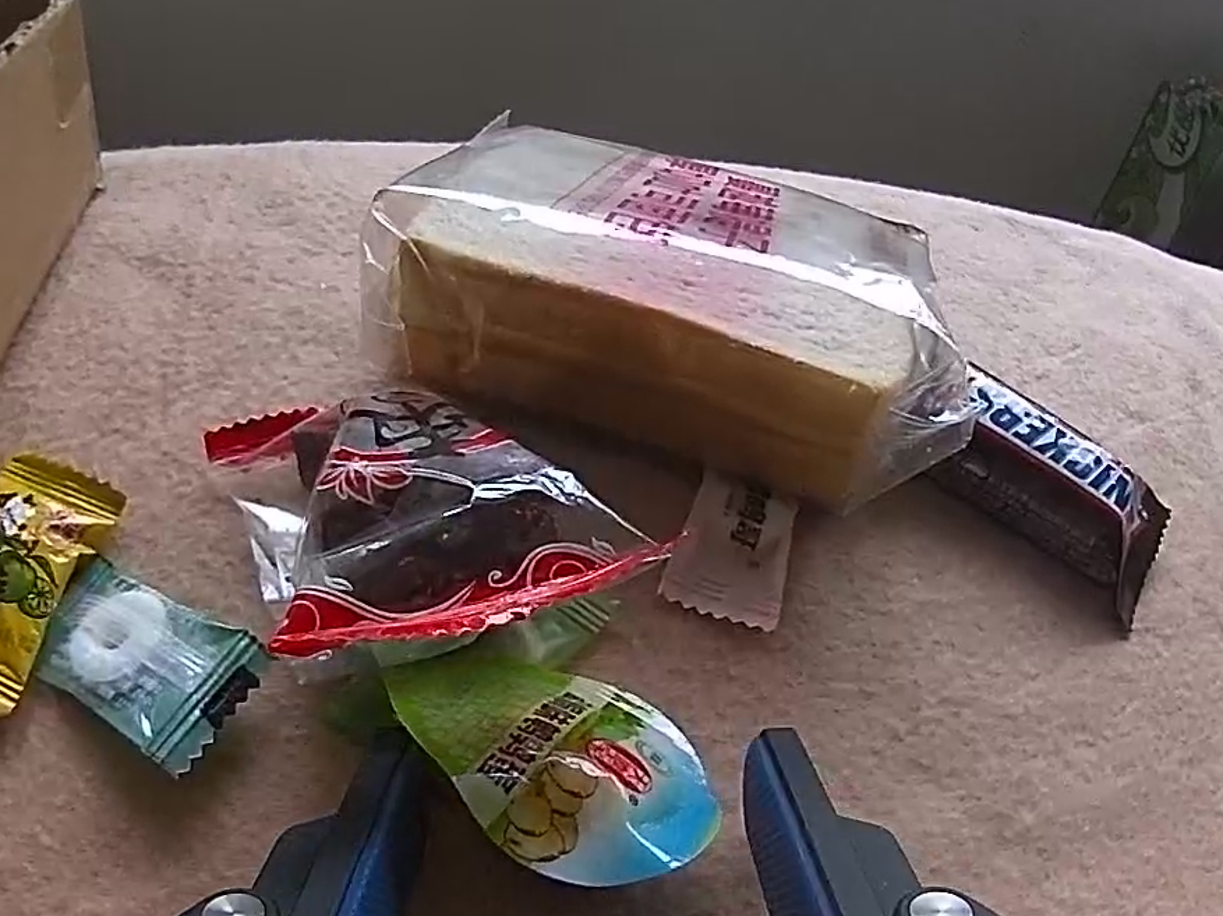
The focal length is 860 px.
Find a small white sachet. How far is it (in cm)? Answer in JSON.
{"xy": [731, 551], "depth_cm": 15.9}
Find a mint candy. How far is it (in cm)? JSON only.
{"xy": [135, 655], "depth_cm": 12.0}
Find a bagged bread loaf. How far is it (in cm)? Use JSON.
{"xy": [660, 314], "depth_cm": 14.7}
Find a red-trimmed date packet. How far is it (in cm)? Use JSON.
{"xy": [435, 543], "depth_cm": 10.9}
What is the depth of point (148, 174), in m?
0.215
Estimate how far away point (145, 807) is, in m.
0.112
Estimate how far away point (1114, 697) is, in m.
0.155
